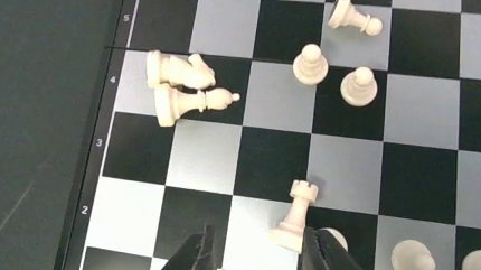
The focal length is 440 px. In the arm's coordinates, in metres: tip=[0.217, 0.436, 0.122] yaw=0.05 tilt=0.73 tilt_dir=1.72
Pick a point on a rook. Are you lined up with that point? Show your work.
Rook: at (295, 213)
Where the gripper would land if lowered straight down: (277, 240)
Error right in the picture ≈ 0.008 m
Error up in the picture ≈ 0.011 m
Picture right, in the arm's axes = (cos(yaw), sin(yaw)) = (cos(0.05), sin(0.05)) = (0.999, 0.050)
Picture up, in the arm's axes = (-sin(yaw), cos(yaw)) = (-0.050, 0.999)
Move = error right * picture right + error up * picture up = 0.008 * (0.999, 0.050) + 0.011 * (-0.050, 0.999) = (0.007, 0.011) m
New position = tip + move = (0.217, 0.436) + (0.007, 0.011) = (0.224, 0.447) m
Length of the move = sqrt(0.007^2 + 0.011^2) = 0.013 m
Lined up (within 0.02 m)? 0.013 < 0.02, so yes
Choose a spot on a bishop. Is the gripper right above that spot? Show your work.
Bishop: at (189, 102)
Where the gripper would land if lowered straight down: (277, 240)
Error right in the picture ≈ -0.039 m
Error up in the picture ≈ 0.059 m
Picture right, in the arm's axes = (cos(yaw), sin(yaw)) = (cos(0.05), sin(0.05)) = (0.999, 0.050)
Picture up, in the arm's axes = (-sin(yaw), cos(yaw)) = (-0.050, 0.999)
Move = error right * picture right + error up * picture up = -0.039 * (0.999, 0.050) + 0.059 * (-0.050, 0.999) = (-0.042, 0.057) m
New position = tip + move = (0.217, 0.436) + (-0.042, 0.057) = (0.175, 0.493) m
Length of the move = sqrt((-0.042)^2 + 0.057^2) = 0.071 m
Lined up (within 0.02 m)? 0.071 >= 0.02, so no
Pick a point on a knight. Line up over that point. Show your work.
Knight: at (178, 70)
Where the gripper would land if lowered straight down: (277, 240)
Error right in the picture ≈ -0.044 m
Error up in the picture ≈ 0.074 m
Picture right, in the arm's axes = (cos(yaw), sin(yaw)) = (cos(0.05), sin(0.05)) = (0.999, 0.050)
Picture up, in the arm's axes = (-sin(yaw), cos(yaw)) = (-0.050, 0.999)
Move = error right * picture right + error up * picture up = -0.044 * (0.999, 0.050) + 0.074 * (-0.050, 0.999) = (-0.048, 0.072) m
New position = tip + move = (0.217, 0.436) + (-0.048, 0.072) = (0.169, 0.508) m
Length of the move = sqrt((-0.048)^2 + 0.072^2) = 0.087 m
Lined up before moving (within 0.02 m)? 0.087 >= 0.02, so no
